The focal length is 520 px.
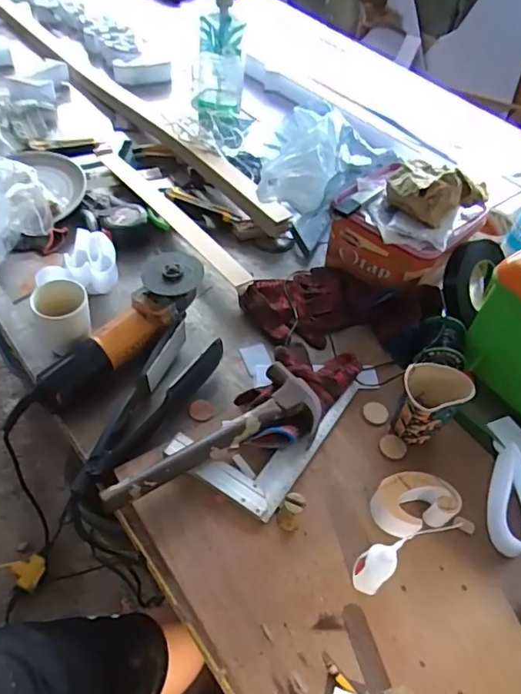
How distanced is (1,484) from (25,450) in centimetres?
10.8

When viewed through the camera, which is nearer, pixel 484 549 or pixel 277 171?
pixel 484 549

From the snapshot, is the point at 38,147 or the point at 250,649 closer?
the point at 250,649

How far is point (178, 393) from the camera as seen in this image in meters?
0.678

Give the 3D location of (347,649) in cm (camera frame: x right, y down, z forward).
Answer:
(8.8, 30.7, 51.5)

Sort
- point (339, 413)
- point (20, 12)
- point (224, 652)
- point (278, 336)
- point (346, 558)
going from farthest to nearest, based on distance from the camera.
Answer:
point (20, 12) > point (278, 336) > point (339, 413) > point (346, 558) > point (224, 652)

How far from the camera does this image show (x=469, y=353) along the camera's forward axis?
77.4 cm

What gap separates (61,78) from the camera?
118.6 centimetres

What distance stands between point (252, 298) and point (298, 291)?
88 mm

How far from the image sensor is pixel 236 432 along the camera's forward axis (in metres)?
0.627

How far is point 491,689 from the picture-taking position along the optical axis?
507mm

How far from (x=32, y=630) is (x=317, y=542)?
335 millimetres

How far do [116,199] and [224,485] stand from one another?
588 mm

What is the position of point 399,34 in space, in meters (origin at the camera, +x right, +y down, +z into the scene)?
(0.543, -1.237, 2.230)

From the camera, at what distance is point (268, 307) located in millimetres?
815

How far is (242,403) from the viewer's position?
69.1 centimetres

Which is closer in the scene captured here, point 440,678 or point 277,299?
point 440,678

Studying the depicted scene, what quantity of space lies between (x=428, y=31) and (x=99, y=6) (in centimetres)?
121.0

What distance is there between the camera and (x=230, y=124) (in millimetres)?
1126

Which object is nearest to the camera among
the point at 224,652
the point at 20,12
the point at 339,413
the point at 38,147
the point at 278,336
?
the point at 224,652

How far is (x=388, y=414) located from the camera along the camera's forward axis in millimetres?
705

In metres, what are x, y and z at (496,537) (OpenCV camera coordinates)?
(0.268, 0.219, 0.601)

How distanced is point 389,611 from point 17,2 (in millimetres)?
1687
